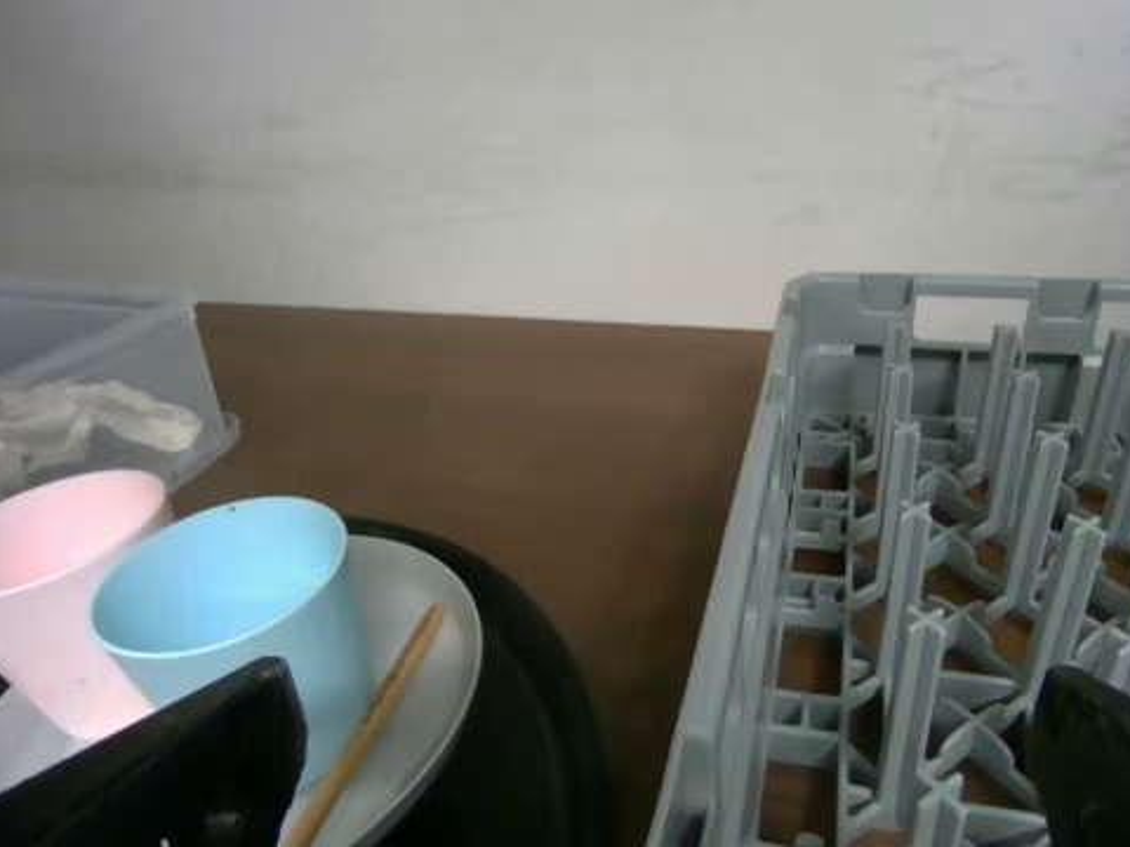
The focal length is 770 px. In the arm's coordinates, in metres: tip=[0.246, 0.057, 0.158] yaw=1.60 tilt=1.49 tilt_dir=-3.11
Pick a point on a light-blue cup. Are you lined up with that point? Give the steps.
Light-blue cup: pixel (227, 596)
Spot straight below the gripper: below the picture
Error right in the picture ~ -0.169 m
Error up in the picture ~ 0.149 m
Picture right, in the arm's axes = (cos(yaw), sin(yaw)) = (cos(1.60), sin(1.60)) = (-0.029, 1.000)
Picture up, in the arm's axes = (-sin(yaw), cos(yaw)) = (-1.000, -0.029)
Move = error right * picture right + error up * picture up = -0.169 * (-0.029, 1.000) + 0.149 * (-1.000, -0.029) = (-0.144, -0.173) m
Target = tip + move = (0.246, 0.057) + (-0.144, -0.173) = (0.102, -0.116) m
Length of the move = sqrt((-0.144)**2 + (-0.173)**2) = 0.225 m
Lined up (within 0.02 m)? 0.225 >= 0.02, so no
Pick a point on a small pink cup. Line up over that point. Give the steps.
Small pink cup: pixel (5, 554)
Spot straight below the gripper: below the picture
Error right in the picture ~ -0.247 m
Error up in the picture ~ 0.151 m
Picture right, in the arm's axes = (cos(yaw), sin(yaw)) = (cos(1.60), sin(1.60)) = (-0.029, 1.000)
Picture up, in the arm's axes = (-sin(yaw), cos(yaw)) = (-1.000, -0.029)
Move = error right * picture right + error up * picture up = -0.247 * (-0.029, 1.000) + 0.151 * (-1.000, -0.029) = (-0.144, -0.251) m
Target = tip + move = (0.246, 0.057) + (-0.144, -0.251) = (0.102, -0.194) m
Length of the move = sqrt((-0.144)**2 + (-0.251)**2) = 0.289 m
Lined up to begin with (within 0.02 m)? 0.289 >= 0.02, so no
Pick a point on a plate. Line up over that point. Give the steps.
Plate: pixel (17, 744)
Spot straight below the gripper: below the picture
Error right in the picture ~ -0.253 m
Error up in the picture ~ 0.124 m
Picture right, in the arm's axes = (cos(yaw), sin(yaw)) = (cos(1.60), sin(1.60)) = (-0.029, 1.000)
Picture up, in the arm's axes = (-sin(yaw), cos(yaw)) = (-1.000, -0.029)
Move = error right * picture right + error up * picture up = -0.253 * (-0.029, 1.000) + 0.124 * (-1.000, -0.029) = (-0.117, -0.257) m
Target = tip + move = (0.246, 0.057) + (-0.117, -0.257) = (0.129, -0.200) m
Length of the move = sqrt((-0.117)**2 + (-0.257)**2) = 0.282 m
Lined up to begin with (within 0.02 m)? 0.282 >= 0.02, so no
